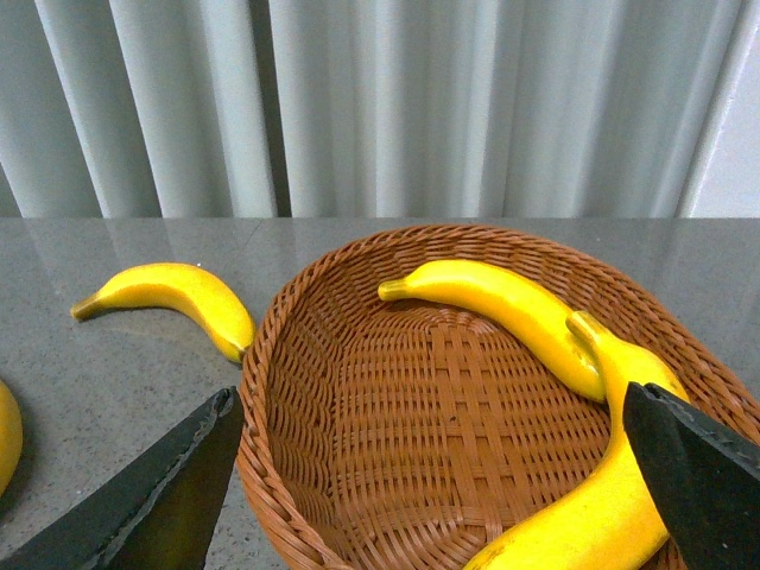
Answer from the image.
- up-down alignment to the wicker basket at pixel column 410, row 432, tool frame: 5.7 inches down
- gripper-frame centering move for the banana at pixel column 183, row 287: 6.9 inches to the left, 5.0 inches down
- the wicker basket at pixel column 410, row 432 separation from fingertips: 7.6 inches
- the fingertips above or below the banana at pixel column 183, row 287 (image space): below
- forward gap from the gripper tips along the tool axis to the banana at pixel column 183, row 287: 10.5 inches
